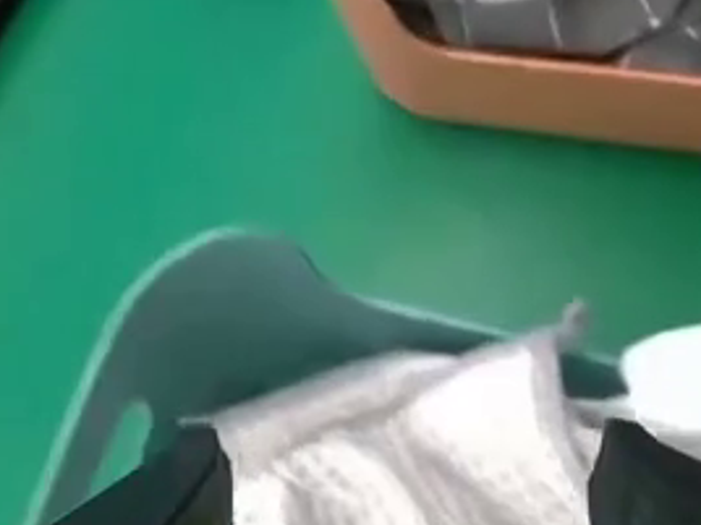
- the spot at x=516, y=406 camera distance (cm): 26.5
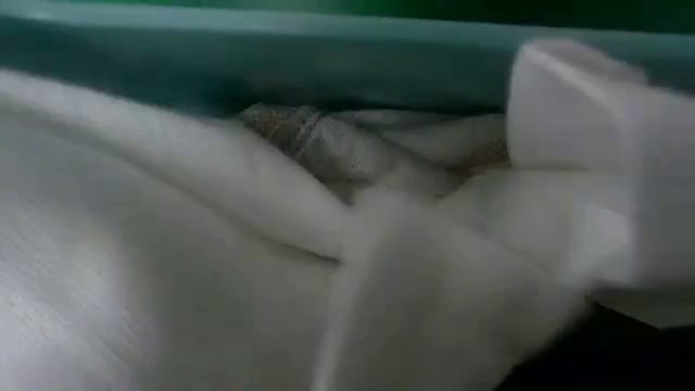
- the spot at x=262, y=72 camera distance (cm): 7.9
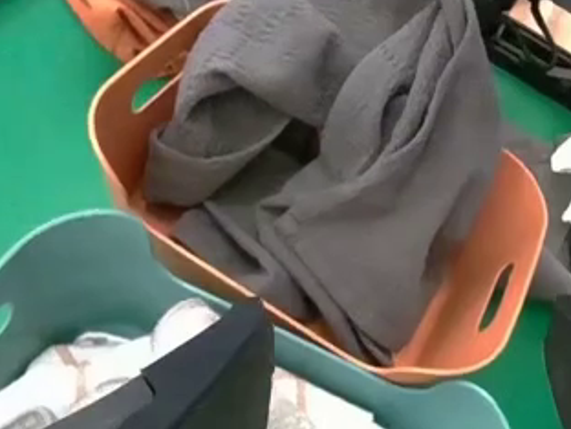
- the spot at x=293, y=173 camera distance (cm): 41.8
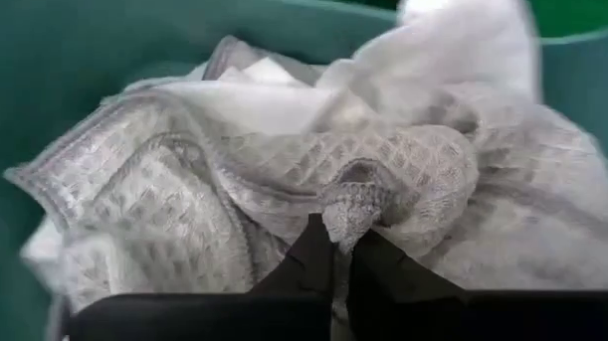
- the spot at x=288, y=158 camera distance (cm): 10.9
